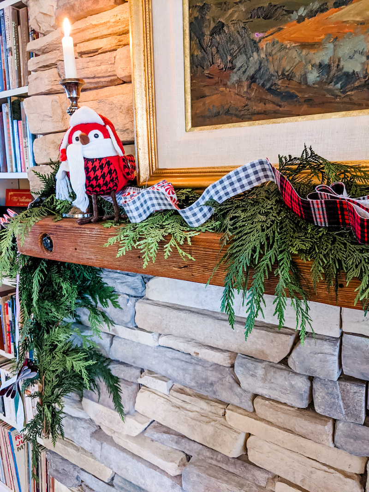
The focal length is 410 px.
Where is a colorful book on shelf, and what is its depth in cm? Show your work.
Pixel: (16, 45)
Edges: (12, 5), (18, 86)
Apparent size = sqrt((18 - 12)^2 + (86 - 5)^2) = 81 px
Actual size: about 24.9 cm
Distance from the camera = focal length * actual size / apparent size = 410 * 24.9 / 81 = 126.0 cm
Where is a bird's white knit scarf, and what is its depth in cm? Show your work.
Pixel: (79, 169)
Edges: (63, 199), (105, 138)
Apparent size = sqrt((105 - 63)^2 + (199 - 138)^2) = 74 px
Actual size: about 13.6 cm
Distance from the camera = focal length * actual size / apparent size = 410 * 13.6 / 74 = 75.4 cm
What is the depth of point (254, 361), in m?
0.826
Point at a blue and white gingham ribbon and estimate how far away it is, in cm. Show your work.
Pixel: (198, 207)
Edges: (125, 212), (273, 175)
Apparent size = sqrt((273 - 125)^2 + (212 - 175)^2) = 153 px
Actual size: about 25.5 cm
Distance from the camera = focal length * actual size / apparent size = 410 * 25.5 / 153 = 68.3 cm
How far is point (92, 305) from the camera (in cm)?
105.4
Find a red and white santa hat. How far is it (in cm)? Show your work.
Pixel: (85, 127)
Edges: (68, 128), (116, 132)
Apparent size = sqrt((116 - 68)^2 + (132 - 128)^2) = 48 px
Actual size: about 8.8 cm
Distance from the camera = focal length * actual size / apparent size = 410 * 8.8 / 48 = 75.2 cm
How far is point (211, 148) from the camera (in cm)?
80.6
